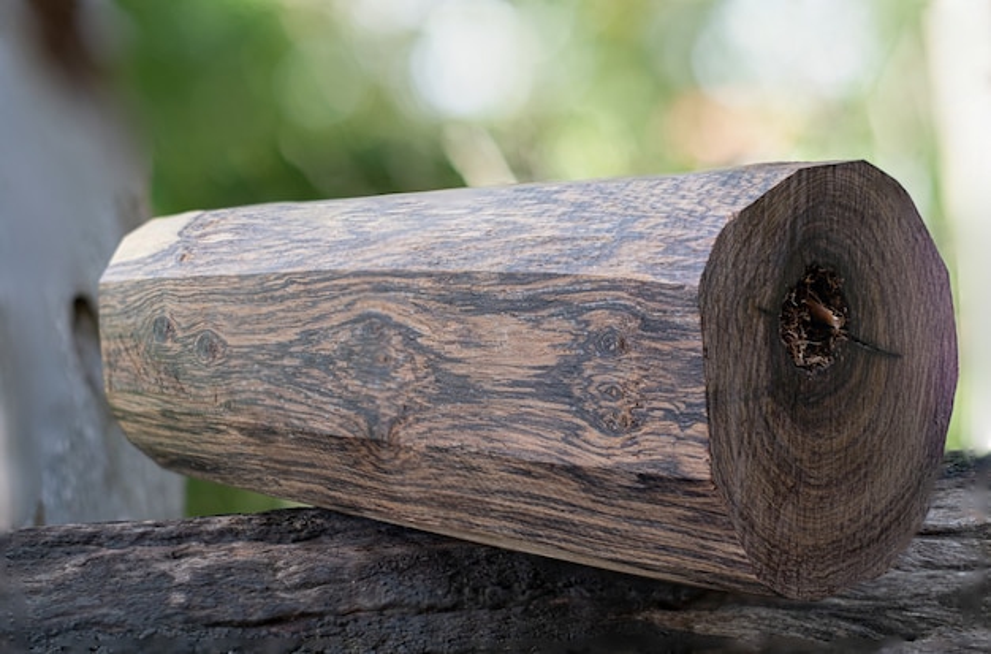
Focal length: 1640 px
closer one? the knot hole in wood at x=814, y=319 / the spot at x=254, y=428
knot hole in wood at x=814, y=319

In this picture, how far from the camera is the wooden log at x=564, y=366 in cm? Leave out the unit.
66.9

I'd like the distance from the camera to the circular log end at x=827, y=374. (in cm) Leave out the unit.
69.0

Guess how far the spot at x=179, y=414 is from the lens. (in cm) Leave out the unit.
89.5

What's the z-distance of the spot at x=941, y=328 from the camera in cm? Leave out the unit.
75.3

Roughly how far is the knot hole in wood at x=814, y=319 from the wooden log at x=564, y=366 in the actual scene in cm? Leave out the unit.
11.1

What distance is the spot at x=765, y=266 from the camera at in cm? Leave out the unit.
66.1

